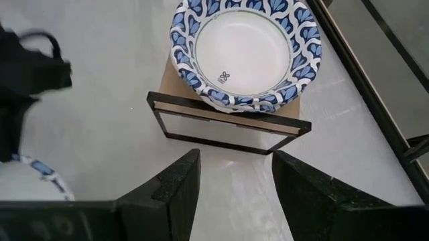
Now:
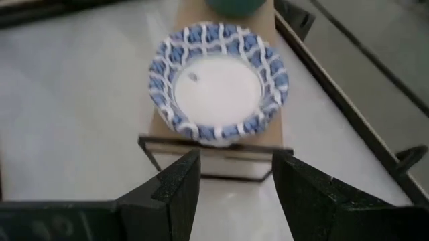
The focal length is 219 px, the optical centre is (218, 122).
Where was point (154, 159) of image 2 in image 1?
[161, 120]
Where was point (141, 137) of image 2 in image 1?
[150, 93]
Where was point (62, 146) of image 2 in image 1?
[64, 99]
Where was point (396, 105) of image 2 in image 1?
[408, 91]
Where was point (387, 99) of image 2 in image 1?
[400, 84]
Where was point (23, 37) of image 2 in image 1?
out of view
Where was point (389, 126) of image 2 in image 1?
[397, 112]
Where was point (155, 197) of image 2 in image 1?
on the gripper
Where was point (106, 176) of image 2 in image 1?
[109, 133]
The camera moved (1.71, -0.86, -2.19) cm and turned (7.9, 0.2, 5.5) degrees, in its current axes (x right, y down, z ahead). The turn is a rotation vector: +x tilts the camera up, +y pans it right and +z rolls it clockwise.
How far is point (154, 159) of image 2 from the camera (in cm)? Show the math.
Same point in image 1: (161, 120)
Lens distortion: small
Without the rotation = (161, 120) rotated by (-7.9, -0.2, -5.5) degrees = (161, 156)
Parallax in x = 161 - 154 = 7 px, too small to triangulate
Depth: about 35.8 cm
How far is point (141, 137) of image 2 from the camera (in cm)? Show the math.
Same point in image 1: (150, 93)
Lens distortion: small
Without the rotation = (150, 93) rotated by (-7.9, -0.2, -5.5) degrees = (149, 130)
Parallax in x = 149 - 141 = 8 px, too small to triangulate
Depth: about 29.5 cm
